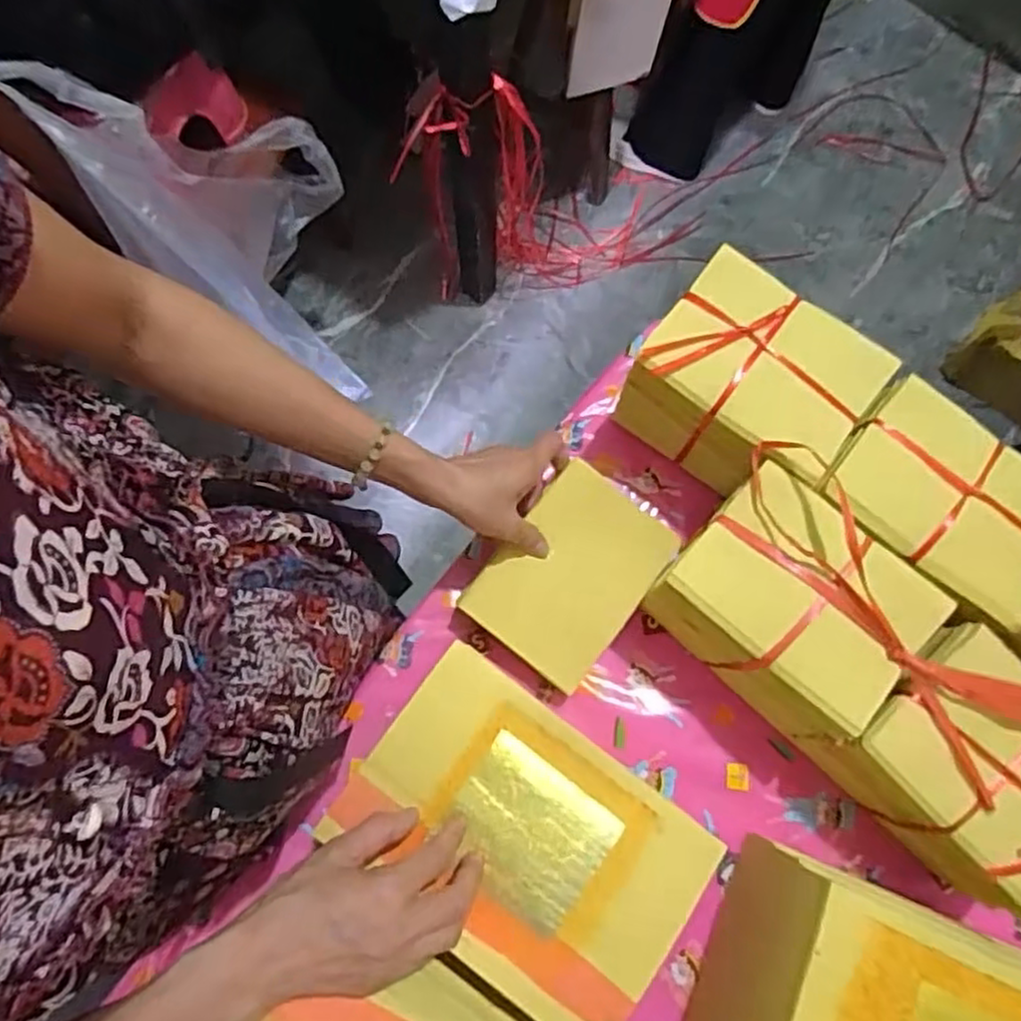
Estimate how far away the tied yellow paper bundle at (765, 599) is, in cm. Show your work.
Opposite edges: (694, 538), (891, 692)
Physical size ~ 19.8 cm
Size in the image = sqrt((891 - 694)**2 + (692 - 538)**2) = 250 px
Focal length ~ 710 px
Depth = focal length * physical size / size in the image = 710 * 19.8 / 250 = 56.2 cm
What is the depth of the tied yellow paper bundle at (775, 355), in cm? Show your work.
Opposite edges: (653, 328), (838, 456)
Physical size ~ 18.8 cm
Size in the image = sqrt((838 - 653)**2 + (456 - 328)**2) = 225 px
Depth = focal length * physical size / size in the image = 710 * 18.8 / 225 = 59.3 cm
